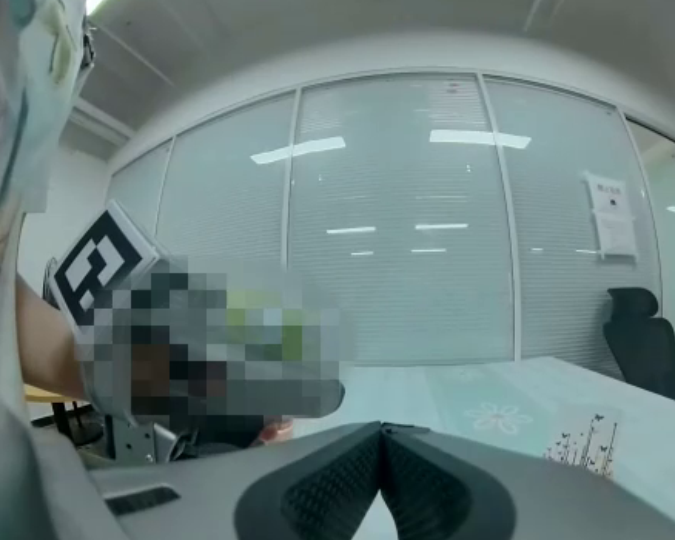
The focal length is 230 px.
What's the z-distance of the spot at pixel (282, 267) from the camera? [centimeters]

118.2 cm

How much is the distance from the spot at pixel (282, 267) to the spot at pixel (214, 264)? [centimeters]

45.3 cm

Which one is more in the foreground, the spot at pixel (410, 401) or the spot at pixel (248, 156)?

The spot at pixel (410, 401)

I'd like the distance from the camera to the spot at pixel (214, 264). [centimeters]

131.3 cm

